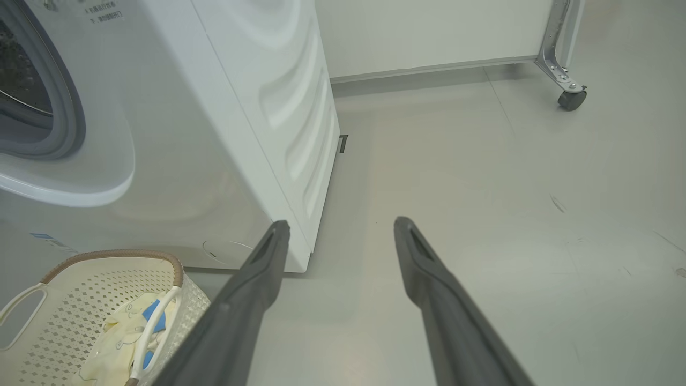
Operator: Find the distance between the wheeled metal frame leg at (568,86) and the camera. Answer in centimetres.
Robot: 65
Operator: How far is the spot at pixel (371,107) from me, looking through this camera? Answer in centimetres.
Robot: 85
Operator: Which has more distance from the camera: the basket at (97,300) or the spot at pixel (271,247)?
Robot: basket at (97,300)
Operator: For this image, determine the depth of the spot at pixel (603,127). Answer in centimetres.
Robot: 61
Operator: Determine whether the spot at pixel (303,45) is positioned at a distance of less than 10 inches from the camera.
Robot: no
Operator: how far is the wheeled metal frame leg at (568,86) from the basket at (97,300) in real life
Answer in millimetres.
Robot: 1164
